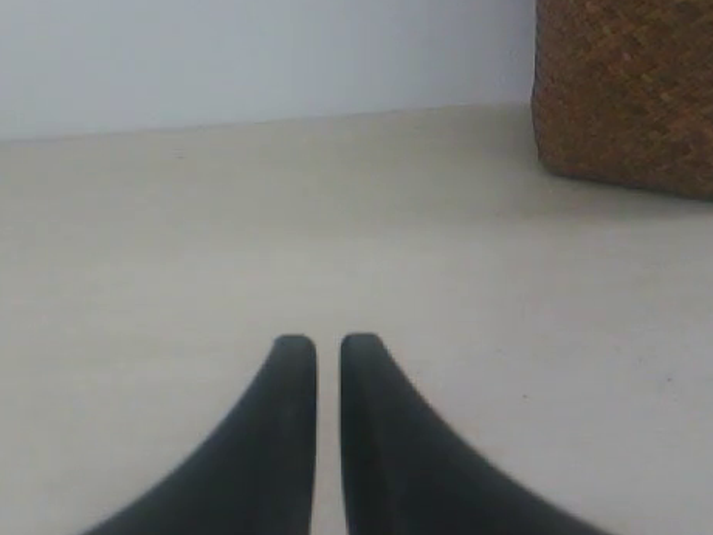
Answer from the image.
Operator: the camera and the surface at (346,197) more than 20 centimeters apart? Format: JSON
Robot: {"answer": true}
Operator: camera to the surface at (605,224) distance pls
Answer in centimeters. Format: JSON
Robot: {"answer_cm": 50.8}
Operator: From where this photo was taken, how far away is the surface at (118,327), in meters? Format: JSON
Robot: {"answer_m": 0.439}
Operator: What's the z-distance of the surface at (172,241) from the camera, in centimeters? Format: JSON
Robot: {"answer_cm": 51.2}
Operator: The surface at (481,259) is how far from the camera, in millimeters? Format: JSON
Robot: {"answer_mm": 480}
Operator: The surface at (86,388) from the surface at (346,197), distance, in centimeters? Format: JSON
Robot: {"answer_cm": 23.2}
